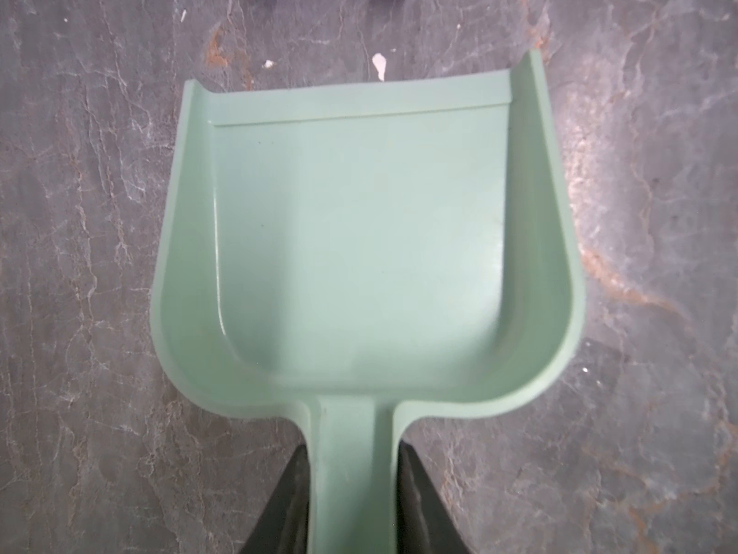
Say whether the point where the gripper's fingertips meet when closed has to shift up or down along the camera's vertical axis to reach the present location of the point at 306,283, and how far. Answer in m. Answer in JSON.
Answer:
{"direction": "up", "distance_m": 0.049}

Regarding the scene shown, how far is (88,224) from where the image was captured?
0.536 feet

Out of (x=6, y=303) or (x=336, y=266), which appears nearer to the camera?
(x=336, y=266)

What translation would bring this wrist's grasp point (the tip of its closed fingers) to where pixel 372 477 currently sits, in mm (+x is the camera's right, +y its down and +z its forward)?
(6, -2, -11)

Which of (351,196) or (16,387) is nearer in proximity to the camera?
(351,196)

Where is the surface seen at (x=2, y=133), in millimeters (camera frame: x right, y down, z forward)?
(-211, -77, 169)

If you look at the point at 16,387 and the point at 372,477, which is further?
the point at 16,387

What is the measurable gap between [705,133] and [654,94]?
24 millimetres

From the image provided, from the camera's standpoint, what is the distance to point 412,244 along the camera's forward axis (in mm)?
129

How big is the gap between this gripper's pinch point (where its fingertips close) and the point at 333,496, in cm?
1.3

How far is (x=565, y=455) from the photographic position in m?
0.135

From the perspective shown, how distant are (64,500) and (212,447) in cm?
10.3

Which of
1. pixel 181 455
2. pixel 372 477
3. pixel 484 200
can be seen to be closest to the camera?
pixel 372 477

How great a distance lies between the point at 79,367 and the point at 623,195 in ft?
0.918

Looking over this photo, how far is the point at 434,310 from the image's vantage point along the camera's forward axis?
124 millimetres

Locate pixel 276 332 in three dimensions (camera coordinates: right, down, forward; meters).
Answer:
(-0.039, 0.022, 0.127)

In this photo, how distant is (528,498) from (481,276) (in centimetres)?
9.5

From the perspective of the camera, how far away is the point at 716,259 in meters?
0.127

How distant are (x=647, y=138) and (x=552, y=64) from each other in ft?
0.154

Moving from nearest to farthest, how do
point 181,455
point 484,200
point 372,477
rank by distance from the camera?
point 372,477 → point 484,200 → point 181,455

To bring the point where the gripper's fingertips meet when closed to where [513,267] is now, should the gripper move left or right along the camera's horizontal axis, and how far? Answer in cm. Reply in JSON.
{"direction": "right", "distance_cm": 6.0}

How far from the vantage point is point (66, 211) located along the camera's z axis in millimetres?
165

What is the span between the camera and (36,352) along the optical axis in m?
0.169

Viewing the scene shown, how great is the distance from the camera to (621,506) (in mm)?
133

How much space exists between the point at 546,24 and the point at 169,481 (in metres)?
0.272

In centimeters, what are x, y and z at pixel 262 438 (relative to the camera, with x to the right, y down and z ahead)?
(-5.4, 7.6, 15.3)

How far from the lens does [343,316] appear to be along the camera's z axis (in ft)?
0.414
